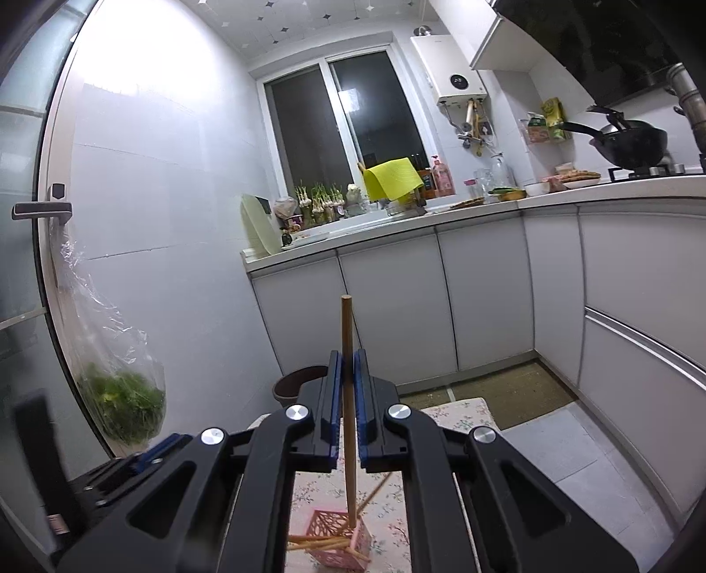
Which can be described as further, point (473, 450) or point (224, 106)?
point (224, 106)

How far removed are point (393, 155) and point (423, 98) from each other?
45.5 centimetres

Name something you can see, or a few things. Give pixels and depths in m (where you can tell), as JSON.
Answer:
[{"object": "wok", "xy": [631, 141]}, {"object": "cluttered counter", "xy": [397, 226], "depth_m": 1.008}]

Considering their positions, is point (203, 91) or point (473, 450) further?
point (203, 91)

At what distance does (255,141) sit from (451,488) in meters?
1.832

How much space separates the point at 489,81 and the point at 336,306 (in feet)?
5.107

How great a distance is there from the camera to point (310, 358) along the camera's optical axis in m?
1.181

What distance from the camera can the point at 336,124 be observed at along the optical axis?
157.8 cm

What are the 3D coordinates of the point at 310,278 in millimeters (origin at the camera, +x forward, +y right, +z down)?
(1102, -153, -59)

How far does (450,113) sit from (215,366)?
69.61 inches

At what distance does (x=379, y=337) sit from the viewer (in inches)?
44.16

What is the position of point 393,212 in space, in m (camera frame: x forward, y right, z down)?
(1.437, 0.248, -0.445)

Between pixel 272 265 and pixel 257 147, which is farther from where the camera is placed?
pixel 257 147

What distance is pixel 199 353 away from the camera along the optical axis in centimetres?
71.9

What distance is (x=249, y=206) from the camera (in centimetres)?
119.2

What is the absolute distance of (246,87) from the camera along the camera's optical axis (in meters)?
1.372

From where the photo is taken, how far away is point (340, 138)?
1594 millimetres

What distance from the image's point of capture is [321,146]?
5.331 ft
